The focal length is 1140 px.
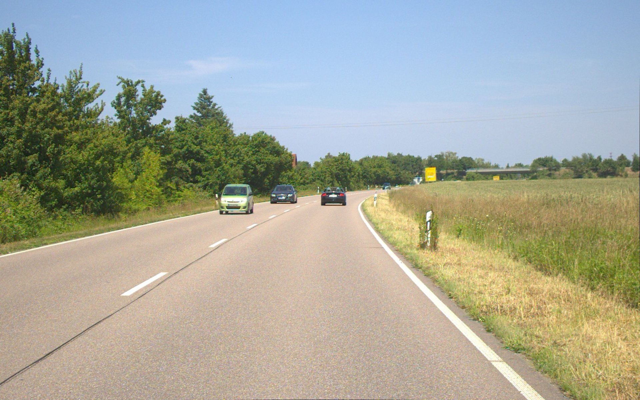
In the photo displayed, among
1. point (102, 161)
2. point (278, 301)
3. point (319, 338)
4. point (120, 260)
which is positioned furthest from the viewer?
point (102, 161)

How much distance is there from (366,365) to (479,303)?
4.57m

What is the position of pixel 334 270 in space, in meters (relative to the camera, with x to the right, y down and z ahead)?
(0.28, 1.29, 19.87)

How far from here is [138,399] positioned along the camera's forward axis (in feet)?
26.6

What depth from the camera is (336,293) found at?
16.0 metres

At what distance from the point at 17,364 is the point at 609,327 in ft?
20.5

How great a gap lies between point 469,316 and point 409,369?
155 inches

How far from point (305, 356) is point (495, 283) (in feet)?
23.2

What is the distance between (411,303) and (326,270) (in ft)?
17.3

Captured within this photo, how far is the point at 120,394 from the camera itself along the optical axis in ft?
27.1

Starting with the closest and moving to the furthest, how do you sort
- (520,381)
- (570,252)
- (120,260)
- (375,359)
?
(520,381) < (375,359) < (570,252) < (120,260)

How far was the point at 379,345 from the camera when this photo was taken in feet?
35.8

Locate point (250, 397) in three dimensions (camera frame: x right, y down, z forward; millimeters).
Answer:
(-482, 1440, 8223)

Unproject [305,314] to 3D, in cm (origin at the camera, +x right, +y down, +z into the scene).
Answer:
(-14, 139, 1349)

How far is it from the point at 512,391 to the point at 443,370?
972mm

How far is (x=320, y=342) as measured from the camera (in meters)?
11.0

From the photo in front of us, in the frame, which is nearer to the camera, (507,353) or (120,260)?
(507,353)

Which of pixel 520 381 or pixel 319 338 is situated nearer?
pixel 520 381

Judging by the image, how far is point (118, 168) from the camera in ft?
173

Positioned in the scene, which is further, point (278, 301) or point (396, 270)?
point (396, 270)

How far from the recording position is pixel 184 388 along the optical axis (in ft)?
27.9

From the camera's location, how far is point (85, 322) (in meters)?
12.5

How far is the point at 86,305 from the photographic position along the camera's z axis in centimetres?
1423
